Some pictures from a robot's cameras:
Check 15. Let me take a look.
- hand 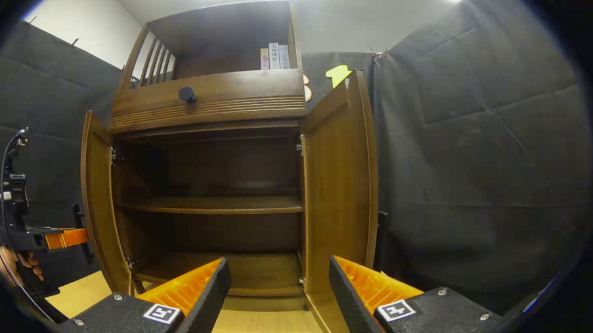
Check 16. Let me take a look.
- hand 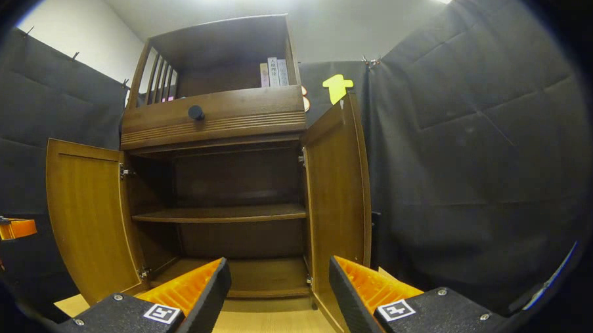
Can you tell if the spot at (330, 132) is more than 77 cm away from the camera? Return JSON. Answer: {"estimate": false}
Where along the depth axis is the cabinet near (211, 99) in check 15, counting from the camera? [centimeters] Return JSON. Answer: {"estimate_cm": 45.9}
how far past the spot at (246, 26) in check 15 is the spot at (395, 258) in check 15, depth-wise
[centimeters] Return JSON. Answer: {"estimate_cm": 22.0}
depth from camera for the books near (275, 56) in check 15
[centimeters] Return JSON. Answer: {"estimate_cm": 72.9}
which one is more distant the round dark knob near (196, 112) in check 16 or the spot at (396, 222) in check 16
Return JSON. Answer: {"estimate": "spot at (396, 222) in check 16"}
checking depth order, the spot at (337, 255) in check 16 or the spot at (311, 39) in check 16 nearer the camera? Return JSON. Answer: {"estimate": "spot at (337, 255) in check 16"}
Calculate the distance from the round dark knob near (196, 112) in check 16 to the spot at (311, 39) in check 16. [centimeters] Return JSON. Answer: {"estimate_cm": 141.6}
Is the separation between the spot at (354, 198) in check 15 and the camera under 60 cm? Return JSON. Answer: {"estimate": true}
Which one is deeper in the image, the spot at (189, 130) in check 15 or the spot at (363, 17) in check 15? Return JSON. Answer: {"estimate": "spot at (363, 17) in check 15"}
